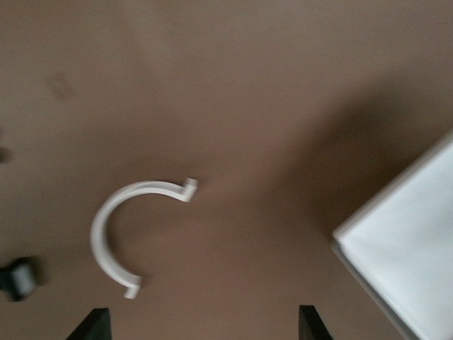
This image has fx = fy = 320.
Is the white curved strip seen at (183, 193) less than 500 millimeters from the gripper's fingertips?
Yes

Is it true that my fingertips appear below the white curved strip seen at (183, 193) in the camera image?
Yes

